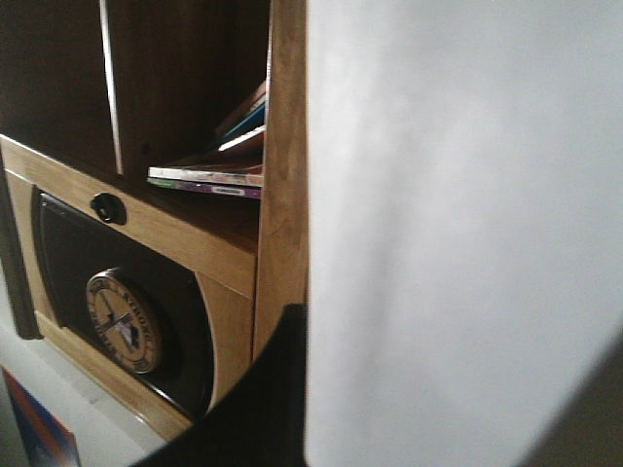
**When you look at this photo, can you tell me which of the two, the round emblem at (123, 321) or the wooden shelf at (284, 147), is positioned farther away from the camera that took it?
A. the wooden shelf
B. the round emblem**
B

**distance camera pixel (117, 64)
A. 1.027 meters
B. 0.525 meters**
B

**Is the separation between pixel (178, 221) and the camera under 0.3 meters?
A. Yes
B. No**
B

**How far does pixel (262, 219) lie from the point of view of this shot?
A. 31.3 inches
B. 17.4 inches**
B

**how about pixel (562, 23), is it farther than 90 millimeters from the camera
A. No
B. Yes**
A

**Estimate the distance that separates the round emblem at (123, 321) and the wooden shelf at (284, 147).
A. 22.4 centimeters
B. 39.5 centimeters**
B

